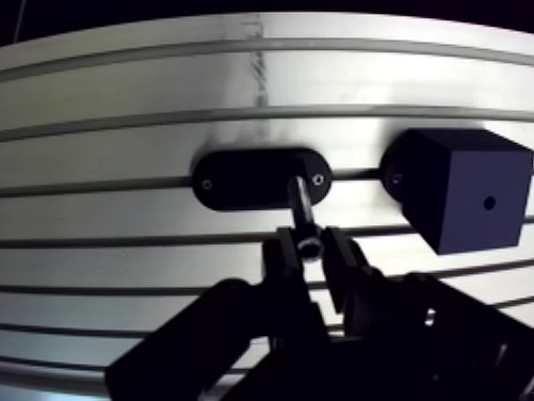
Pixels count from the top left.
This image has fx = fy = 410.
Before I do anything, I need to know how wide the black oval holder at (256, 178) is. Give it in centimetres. About 4.4 centimetres, judging by the image.
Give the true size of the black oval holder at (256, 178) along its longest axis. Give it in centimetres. It comes to about 10.6 centimetres.
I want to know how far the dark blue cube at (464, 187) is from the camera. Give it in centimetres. Close to 23.7 centimetres.
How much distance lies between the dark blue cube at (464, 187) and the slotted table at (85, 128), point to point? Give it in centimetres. Close to 28.0 centimetres.
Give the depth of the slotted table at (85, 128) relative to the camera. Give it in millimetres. Approximately 304 millimetres.
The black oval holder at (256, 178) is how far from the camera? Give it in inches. The depth is 11.6 inches.
